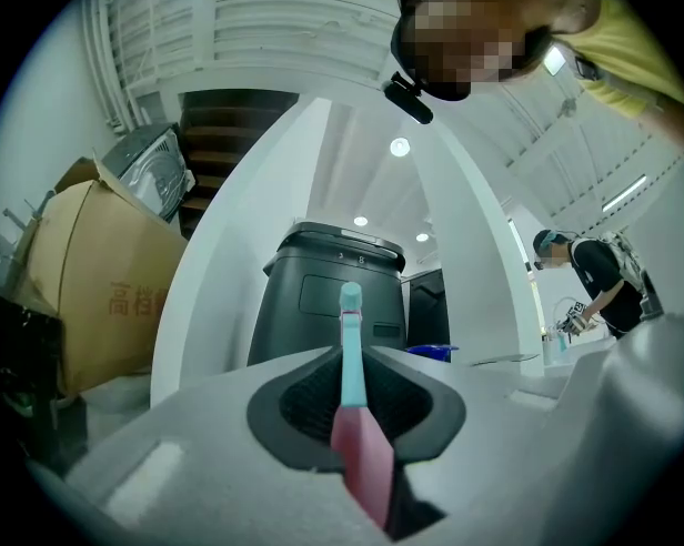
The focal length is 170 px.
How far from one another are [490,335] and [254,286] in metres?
0.970

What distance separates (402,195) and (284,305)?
567.9 centimetres

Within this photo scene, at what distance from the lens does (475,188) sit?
0.475m

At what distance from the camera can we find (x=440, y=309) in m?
0.700

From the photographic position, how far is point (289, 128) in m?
0.669

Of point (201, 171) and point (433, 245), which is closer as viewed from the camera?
point (201, 171)

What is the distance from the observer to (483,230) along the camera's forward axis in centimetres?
42.1

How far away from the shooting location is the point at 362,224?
608.1 centimetres

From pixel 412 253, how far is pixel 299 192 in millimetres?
6374

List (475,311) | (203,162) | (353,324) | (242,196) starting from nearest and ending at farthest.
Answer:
(353,324)
(475,311)
(242,196)
(203,162)

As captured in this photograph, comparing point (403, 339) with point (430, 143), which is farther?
point (430, 143)

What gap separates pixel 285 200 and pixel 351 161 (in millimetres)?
4248

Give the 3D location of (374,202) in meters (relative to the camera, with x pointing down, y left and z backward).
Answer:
(-2.453, -1.131, -5.481)

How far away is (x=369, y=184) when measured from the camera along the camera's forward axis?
492.3 centimetres

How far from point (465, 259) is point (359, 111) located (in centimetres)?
461.9

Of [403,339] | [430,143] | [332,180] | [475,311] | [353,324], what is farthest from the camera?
[332,180]

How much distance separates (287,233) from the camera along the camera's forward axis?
56.8cm

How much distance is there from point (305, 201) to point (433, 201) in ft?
7.224

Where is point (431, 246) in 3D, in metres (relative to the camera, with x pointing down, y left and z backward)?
(-1.091, -3.768, -6.509)

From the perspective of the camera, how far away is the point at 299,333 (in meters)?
0.454

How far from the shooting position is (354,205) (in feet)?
18.701

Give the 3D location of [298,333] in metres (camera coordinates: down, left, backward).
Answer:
(0.171, 0.124, -0.454)

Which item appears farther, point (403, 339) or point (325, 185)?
point (325, 185)
